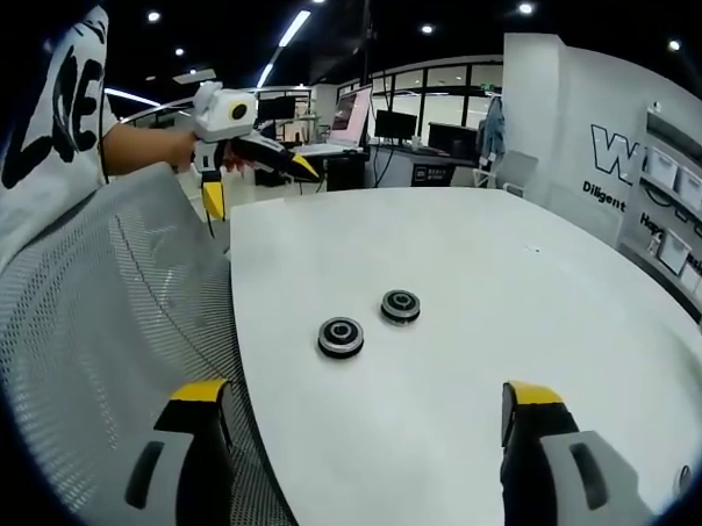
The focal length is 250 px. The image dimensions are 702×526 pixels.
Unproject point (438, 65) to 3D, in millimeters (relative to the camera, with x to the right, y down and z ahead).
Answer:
(1376, -3233, 2842)

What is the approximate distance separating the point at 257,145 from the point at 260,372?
0.272 meters

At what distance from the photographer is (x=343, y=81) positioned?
4334mm

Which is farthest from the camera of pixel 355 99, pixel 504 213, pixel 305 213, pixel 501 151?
pixel 501 151

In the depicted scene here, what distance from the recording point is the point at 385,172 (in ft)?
7.732

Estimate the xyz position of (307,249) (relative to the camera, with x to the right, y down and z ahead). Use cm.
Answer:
(-7.1, -2.3, 39.4)

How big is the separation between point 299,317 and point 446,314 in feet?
0.557

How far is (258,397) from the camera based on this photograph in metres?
0.172

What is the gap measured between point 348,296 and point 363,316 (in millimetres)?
38

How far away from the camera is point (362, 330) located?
226 mm

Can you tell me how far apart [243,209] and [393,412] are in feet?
1.833

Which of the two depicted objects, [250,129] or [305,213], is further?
[305,213]

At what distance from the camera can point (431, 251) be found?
1.329ft

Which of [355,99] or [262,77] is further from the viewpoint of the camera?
[262,77]

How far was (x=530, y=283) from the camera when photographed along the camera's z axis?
32.9cm

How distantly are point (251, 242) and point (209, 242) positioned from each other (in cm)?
8.7

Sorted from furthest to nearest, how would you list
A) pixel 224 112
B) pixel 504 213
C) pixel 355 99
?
pixel 355 99
pixel 504 213
pixel 224 112

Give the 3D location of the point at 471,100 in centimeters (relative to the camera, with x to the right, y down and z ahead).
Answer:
(172.7, -240.9, 270.6)

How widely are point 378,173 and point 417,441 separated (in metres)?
2.547

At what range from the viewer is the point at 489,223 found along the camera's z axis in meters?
0.563

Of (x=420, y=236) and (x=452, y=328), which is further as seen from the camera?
(x=420, y=236)

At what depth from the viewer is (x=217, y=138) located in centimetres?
25.2

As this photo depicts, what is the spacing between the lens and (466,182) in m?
2.250
